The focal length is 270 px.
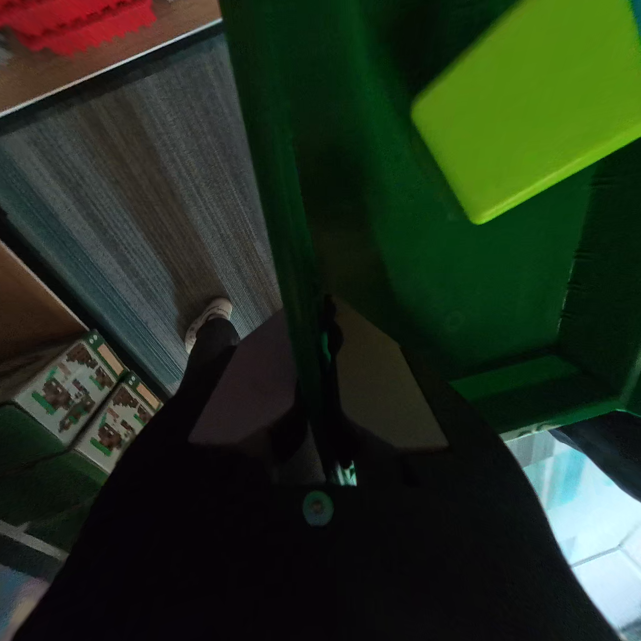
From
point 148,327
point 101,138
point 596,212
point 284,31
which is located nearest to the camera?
point 284,31

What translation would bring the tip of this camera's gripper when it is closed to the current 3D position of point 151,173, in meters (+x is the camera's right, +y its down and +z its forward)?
(-0.521, -0.437, 0.675)

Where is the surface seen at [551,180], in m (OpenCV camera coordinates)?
(0.072, -0.044, 0.084)

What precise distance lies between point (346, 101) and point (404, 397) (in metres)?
0.136

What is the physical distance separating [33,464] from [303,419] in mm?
1033

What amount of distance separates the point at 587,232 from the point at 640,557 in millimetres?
5625

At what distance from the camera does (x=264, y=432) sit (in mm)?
67

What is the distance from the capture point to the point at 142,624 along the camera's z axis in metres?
0.038

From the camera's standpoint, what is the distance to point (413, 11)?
0.118 meters

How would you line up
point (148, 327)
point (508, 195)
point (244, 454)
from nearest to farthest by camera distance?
point (244, 454)
point (508, 195)
point (148, 327)

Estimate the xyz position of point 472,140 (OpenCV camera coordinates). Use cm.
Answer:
(4.9, -5.8, 8.7)

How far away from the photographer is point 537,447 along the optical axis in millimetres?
1945

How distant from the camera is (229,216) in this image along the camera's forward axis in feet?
3.029

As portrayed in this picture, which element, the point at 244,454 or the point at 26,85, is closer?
the point at 244,454

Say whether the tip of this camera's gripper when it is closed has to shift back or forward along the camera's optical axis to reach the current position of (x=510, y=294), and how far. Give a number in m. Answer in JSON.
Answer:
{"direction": "forward", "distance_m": 0.034}

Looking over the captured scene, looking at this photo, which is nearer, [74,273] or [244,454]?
[244,454]

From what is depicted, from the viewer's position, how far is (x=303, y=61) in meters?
0.119

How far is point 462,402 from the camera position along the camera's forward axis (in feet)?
0.246

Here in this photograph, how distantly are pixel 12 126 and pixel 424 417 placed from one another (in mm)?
1208

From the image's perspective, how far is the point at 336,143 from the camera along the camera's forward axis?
5.24 inches

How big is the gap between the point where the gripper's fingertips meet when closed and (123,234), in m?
1.019

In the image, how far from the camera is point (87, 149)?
77.5cm

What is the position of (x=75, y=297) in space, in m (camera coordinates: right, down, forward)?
(-0.848, -0.078, 0.933)

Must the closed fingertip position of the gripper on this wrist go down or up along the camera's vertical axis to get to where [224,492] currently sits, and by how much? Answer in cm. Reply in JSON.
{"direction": "down", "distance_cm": 4.8}

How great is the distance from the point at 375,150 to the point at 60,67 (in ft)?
3.101

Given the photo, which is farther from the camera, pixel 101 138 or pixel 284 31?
pixel 101 138

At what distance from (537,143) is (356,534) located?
0.115m
